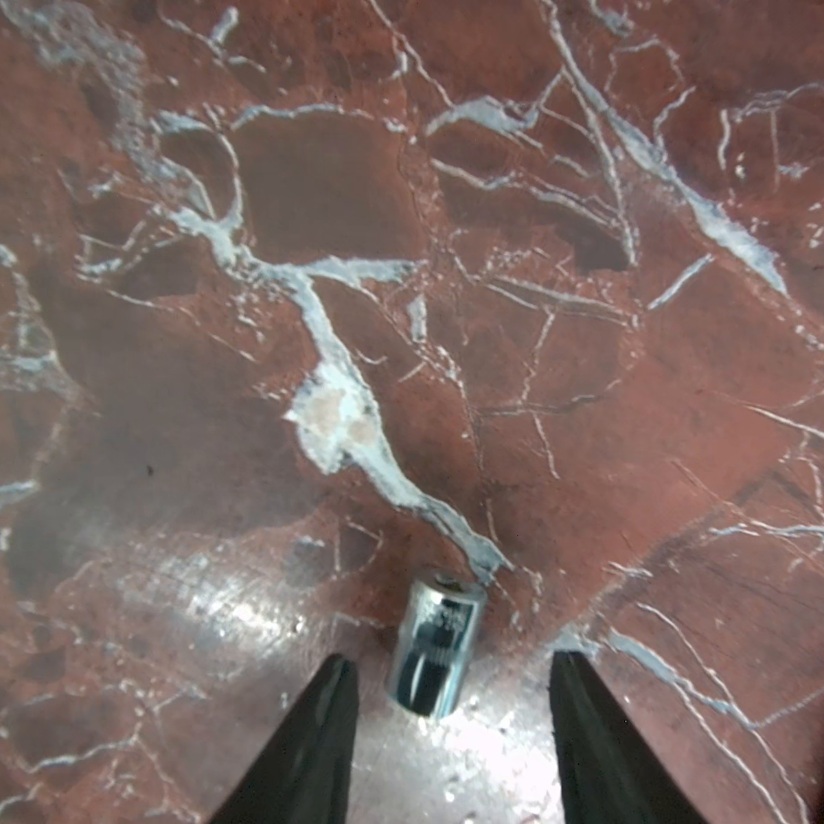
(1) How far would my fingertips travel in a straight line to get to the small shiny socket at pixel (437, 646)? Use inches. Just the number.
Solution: 0.3
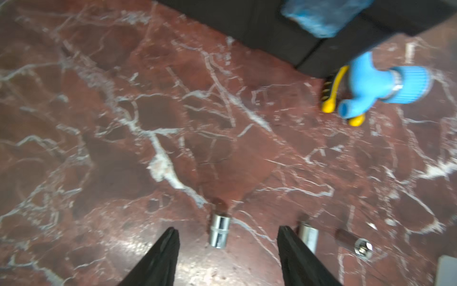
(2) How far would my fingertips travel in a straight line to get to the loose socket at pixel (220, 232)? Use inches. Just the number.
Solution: 2.4
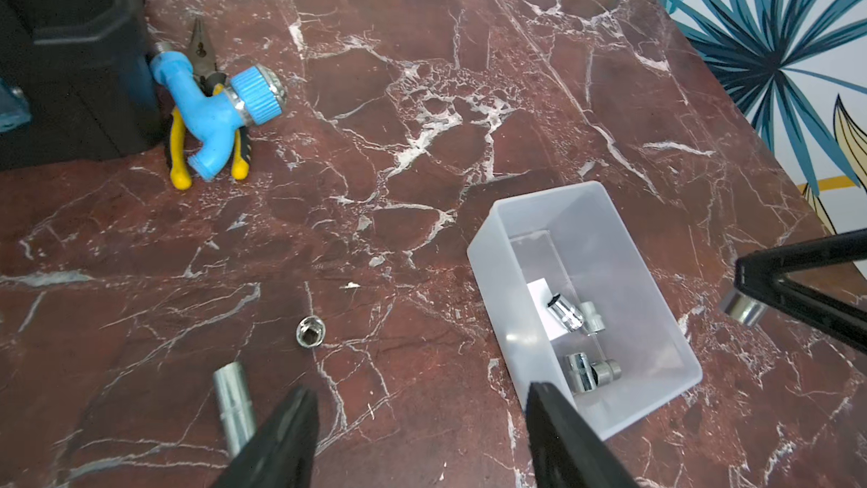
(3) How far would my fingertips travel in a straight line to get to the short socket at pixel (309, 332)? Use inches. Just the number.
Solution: 6.9
